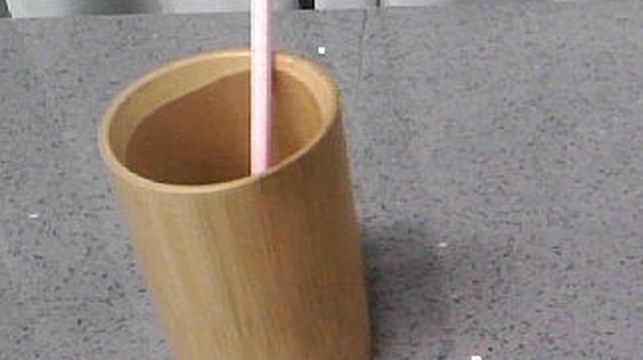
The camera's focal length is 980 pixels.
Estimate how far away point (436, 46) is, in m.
0.60
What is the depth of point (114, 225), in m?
0.48
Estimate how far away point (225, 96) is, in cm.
36.7
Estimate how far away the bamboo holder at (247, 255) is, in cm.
33.3
